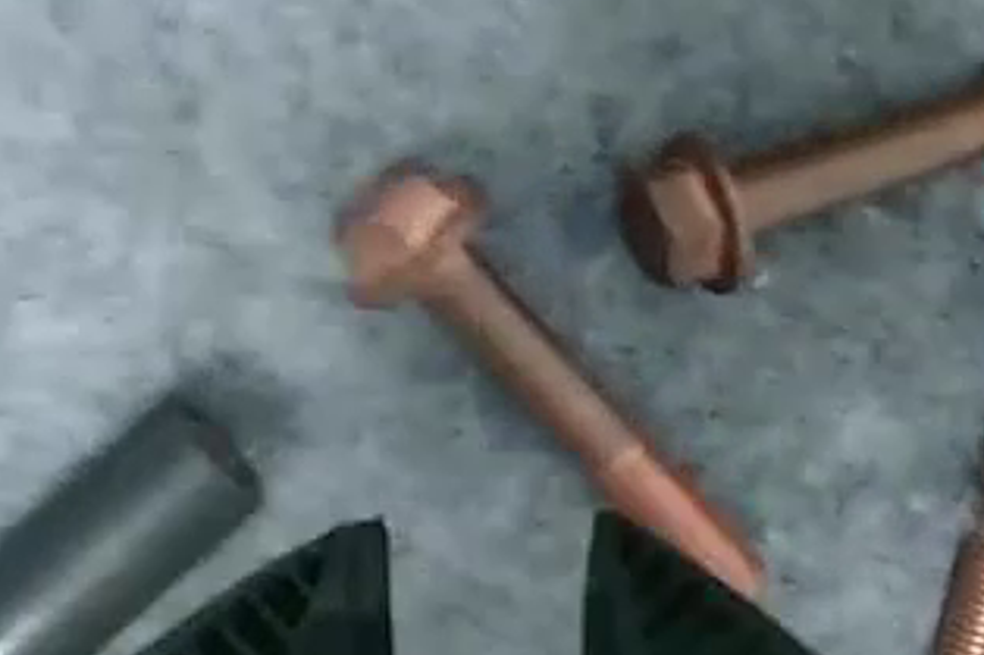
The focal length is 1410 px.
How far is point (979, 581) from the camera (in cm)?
19.4
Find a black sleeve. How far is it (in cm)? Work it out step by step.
Pixel: (104, 540)
Opposite edges: (59, 484), (158, 597)
Size in the image = √((158 − 59)² + (597 − 484)²) = 150 px
Physical size ≈ 1.8 cm
Distance from the camera = focal length × physical size ÷ size in the image = 1410 × 1.8 ÷ 150 = 16.9 cm
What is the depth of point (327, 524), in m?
0.182
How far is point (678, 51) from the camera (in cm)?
18.0
